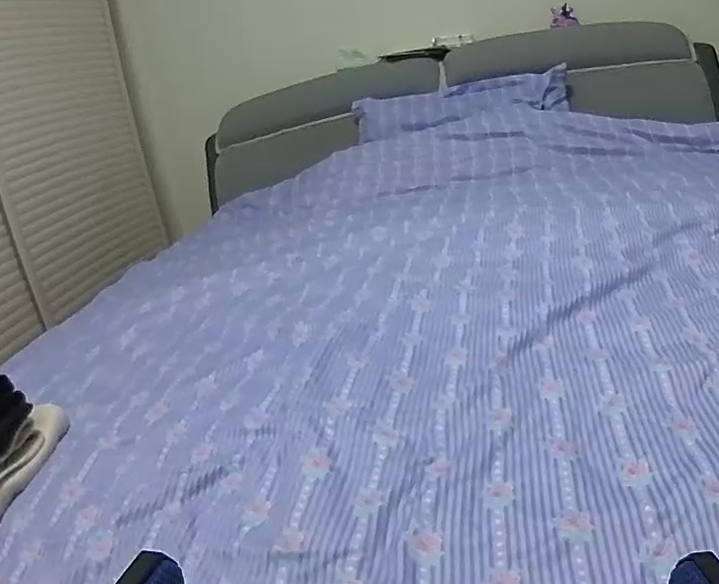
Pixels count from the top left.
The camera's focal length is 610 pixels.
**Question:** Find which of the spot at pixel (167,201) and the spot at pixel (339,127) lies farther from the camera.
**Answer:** the spot at pixel (167,201)

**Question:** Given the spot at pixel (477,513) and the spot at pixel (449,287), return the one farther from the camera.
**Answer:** the spot at pixel (449,287)

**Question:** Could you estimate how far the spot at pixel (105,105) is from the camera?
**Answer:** around 2.29 m

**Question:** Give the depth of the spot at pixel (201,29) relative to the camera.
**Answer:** around 2.33 m

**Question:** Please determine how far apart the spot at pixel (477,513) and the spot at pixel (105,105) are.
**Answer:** around 2.40 m

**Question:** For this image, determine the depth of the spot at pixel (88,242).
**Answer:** around 2.13 m

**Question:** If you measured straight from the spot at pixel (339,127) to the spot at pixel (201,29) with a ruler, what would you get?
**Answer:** around 0.85 m

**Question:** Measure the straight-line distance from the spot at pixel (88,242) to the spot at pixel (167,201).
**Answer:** around 0.55 m

